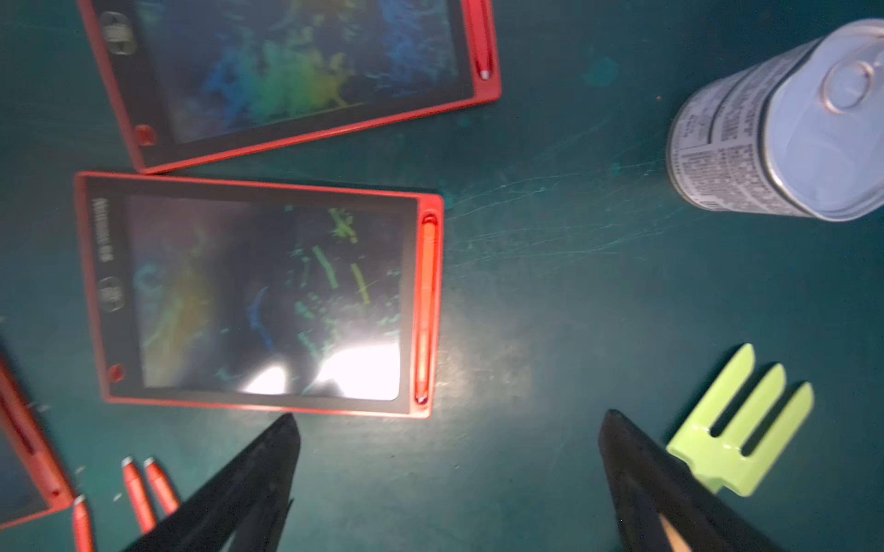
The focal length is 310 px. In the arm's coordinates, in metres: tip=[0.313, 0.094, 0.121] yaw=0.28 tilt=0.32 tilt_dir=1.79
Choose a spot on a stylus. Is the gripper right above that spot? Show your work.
Stylus: pixel (427, 305)
Going straight down, the gripper lands at: (440, 314)
Error right in the picture ≈ -0.010 m
Error up in the picture ≈ 0.006 m
Picture right, in the arm's axes = (cos(yaw), sin(yaw)) = (cos(0.28), sin(0.28)) = (0.961, 0.276)
Picture up, in the arm's axes = (-sin(yaw), cos(yaw)) = (-0.276, 0.961)
Move = error right * picture right + error up * picture up = -0.010 * (0.961, 0.276) + 0.006 * (-0.276, 0.961) = (-0.011, 0.003) m
New position = tip + move = (0.313, 0.094) + (-0.011, 0.003) = (0.302, 0.097) m
Length of the move = sqrt((-0.011)^2 + 0.003^2) = 0.011 m
Lined up (within 0.02 m)? 0.011 < 0.02, so yes
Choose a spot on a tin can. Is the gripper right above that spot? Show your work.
Tin can: pixel (784, 125)
Going straight down, the gripper lands at: (440, 314)
Error right in the picture ≈ 0.148 m
Error up in the picture ≈ 0.099 m
Picture right, in the arm's axes = (cos(yaw), sin(yaw)) = (cos(0.28), sin(0.28)) = (0.961, 0.276)
Picture up, in the arm's axes = (-sin(yaw), cos(yaw)) = (-0.276, 0.961)
Move = error right * picture right + error up * picture up = 0.148 * (0.961, 0.276) + 0.099 * (-0.276, 0.961) = (0.115, 0.136) m
New position = tip + move = (0.313, 0.094) + (0.115, 0.136) = (0.428, 0.230) m
Length of the move = sqrt(0.115^2 + 0.136^2) = 0.178 m
Lined up (within 0.02 m)? 0.178 >= 0.02, so no
